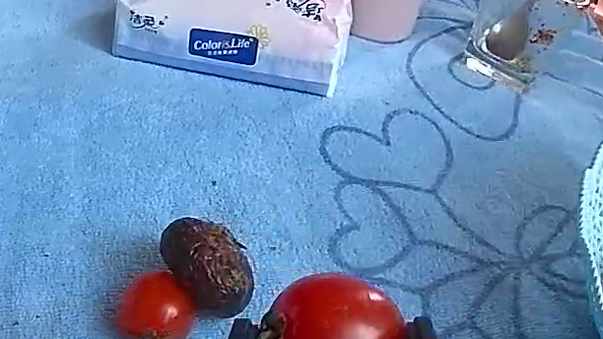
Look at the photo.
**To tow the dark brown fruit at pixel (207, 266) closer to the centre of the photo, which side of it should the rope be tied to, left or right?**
right

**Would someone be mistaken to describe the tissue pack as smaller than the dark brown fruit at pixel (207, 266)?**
yes

